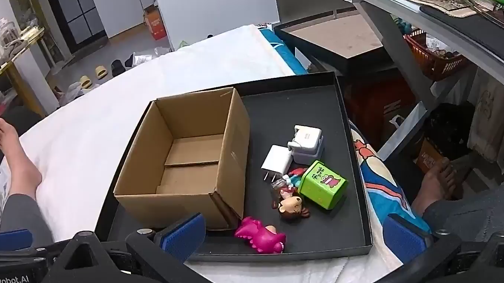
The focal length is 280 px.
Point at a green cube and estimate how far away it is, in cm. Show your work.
Pixel: (322, 184)
Opposite edges: (312, 201), (332, 170)
Apparent size = √((332 − 312)² + (201 − 170)²) = 37 px
True size ≈ 4.7 cm
Depth = focal length × true size / apparent size = 280 × 4.7 / 37 = 35.6 cm
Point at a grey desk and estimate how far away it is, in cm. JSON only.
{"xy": [483, 61], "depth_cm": 22.7}
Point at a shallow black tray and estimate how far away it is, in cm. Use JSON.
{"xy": [322, 112], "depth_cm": 48.9}
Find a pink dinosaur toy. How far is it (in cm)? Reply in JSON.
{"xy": [261, 235], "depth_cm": 32.1}
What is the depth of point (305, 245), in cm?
33.8
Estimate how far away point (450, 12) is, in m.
0.26
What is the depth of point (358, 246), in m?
0.33
